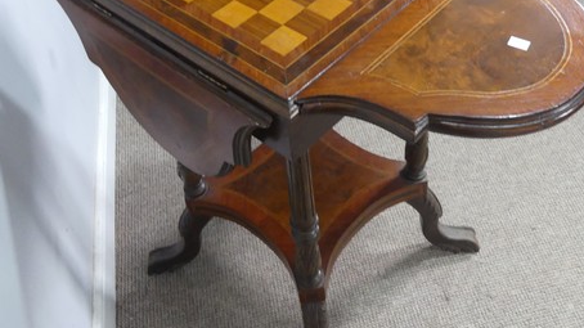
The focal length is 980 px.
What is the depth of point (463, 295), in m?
1.88
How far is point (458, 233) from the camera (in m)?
1.92
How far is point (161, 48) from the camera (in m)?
1.39
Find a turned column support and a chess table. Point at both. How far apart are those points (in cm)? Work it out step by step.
Turned column support: at (416, 158), depth: about 173.4 cm
Chess table: at (328, 39), depth: about 134.1 cm
Offset across the image: about 24.1 cm
Depth offset = 173.4 - 134.1 = 39.3 cm
Distance = sqrt(offset across the image^2 + depth offset^2) = sqrt(24.1^2 + 39.3^2) = 46.1 cm
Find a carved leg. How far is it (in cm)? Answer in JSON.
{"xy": [313, 287], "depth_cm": 162.0}
